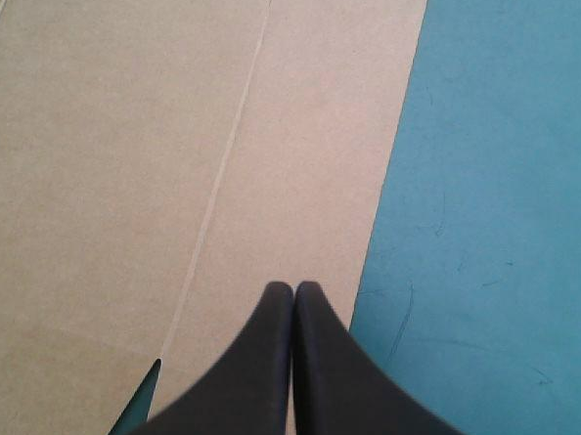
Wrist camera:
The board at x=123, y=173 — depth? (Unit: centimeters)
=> About 30.1 cm.
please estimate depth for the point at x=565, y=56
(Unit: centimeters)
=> It's 29.6 cm away.
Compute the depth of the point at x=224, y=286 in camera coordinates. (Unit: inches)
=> The depth is 11.3 in.
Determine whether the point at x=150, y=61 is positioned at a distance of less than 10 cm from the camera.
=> No
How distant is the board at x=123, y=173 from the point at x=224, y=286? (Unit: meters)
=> Best guess: 0.096 m.
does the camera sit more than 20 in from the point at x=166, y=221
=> No
